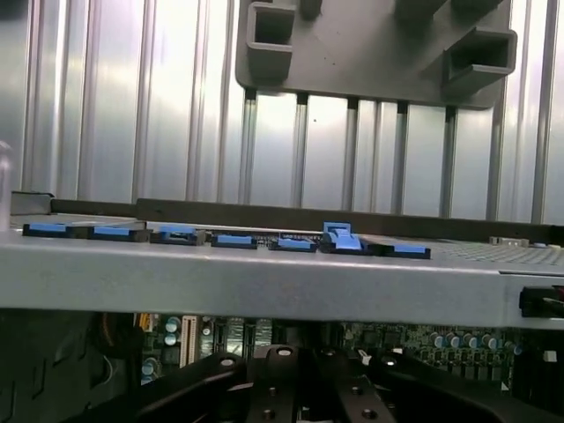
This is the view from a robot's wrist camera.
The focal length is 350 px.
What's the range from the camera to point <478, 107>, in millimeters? 271 mm
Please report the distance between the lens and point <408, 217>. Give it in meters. 0.254 m
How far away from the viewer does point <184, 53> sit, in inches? 10.1 in
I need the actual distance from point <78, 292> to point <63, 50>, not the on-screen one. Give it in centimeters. 23.7 cm
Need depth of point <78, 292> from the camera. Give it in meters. 0.091 m
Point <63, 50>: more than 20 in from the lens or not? no
